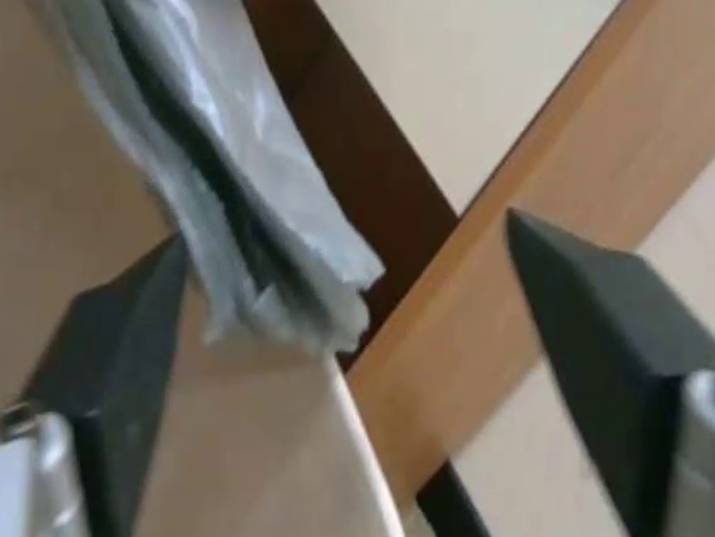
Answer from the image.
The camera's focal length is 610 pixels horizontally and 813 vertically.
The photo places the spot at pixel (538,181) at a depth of 34 centimeters.
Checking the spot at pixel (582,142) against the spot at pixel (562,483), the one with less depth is the spot at pixel (582,142).
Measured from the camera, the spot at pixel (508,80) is 33 centimeters away.
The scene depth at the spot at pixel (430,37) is 35 centimeters.
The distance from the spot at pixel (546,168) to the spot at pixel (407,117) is 8 centimeters.
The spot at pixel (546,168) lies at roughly 34 centimeters from the camera.
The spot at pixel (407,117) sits 36 centimeters from the camera.
